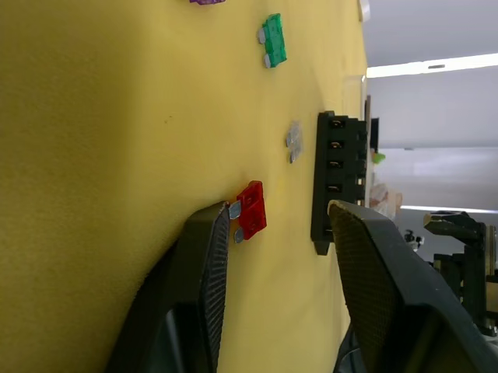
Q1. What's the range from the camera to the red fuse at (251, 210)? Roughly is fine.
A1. 11 cm.

